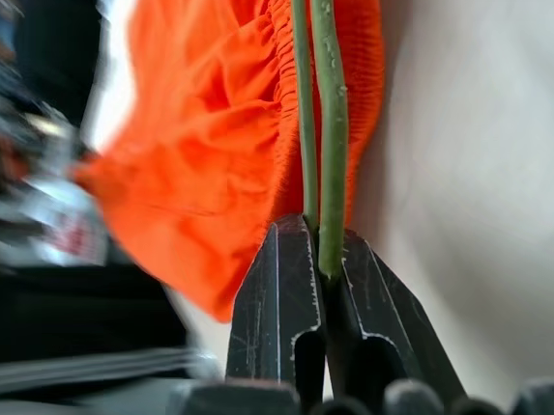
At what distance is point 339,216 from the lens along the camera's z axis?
2.73 inches

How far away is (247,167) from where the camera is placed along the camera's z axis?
0.167 meters

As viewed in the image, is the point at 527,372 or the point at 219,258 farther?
the point at 219,258

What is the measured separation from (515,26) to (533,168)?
0.040m

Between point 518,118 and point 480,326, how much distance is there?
0.059m

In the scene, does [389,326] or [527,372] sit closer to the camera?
[389,326]

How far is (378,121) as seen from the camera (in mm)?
140

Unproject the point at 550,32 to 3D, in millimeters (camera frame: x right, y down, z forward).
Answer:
(71, -45, 96)

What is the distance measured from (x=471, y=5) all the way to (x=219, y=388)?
0.126 metres

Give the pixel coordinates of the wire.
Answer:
(335, 119)

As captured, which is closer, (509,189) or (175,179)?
(509,189)

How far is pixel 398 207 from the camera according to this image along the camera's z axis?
131 millimetres

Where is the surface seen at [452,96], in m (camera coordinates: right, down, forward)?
(0.055, -0.035, 0.117)

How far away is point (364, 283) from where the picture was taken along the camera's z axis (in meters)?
0.065

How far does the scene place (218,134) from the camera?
7.41 inches

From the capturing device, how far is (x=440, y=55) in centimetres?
12.1

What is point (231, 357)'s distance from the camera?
0.058 m

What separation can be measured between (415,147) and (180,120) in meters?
0.151
